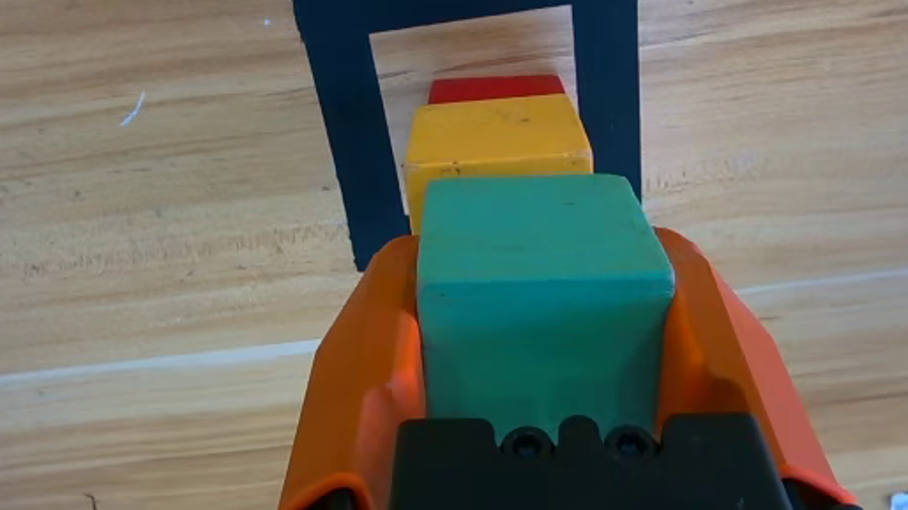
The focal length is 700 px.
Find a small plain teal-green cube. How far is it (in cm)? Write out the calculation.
Pixel: (544, 270)
Endpoints: (419, 310), (670, 302)
Apparent span = sqrt((670 - 419)**2 + (310 - 302)**2) = 251 px
Actual span ~ 4.0 cm
Depth = focal length * actual span / apparent span = 700 * 4.0 / 251 = 11.2 cm
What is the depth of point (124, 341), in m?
0.26
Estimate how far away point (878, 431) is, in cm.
29.2
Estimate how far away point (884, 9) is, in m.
0.21
